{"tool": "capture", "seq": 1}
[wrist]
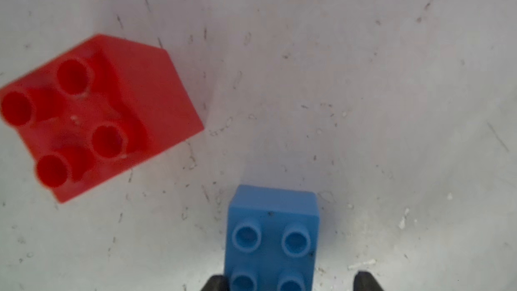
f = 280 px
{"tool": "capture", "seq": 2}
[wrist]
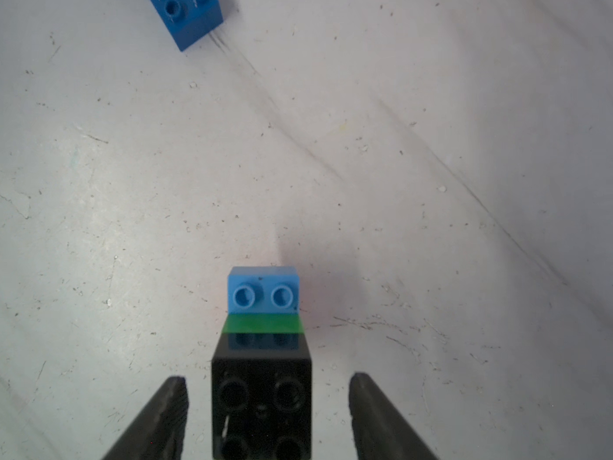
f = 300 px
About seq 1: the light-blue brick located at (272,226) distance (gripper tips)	0.8 inches
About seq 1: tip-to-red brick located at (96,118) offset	2.0 inches to the left / 2.2 inches up / 0.2 inches forward
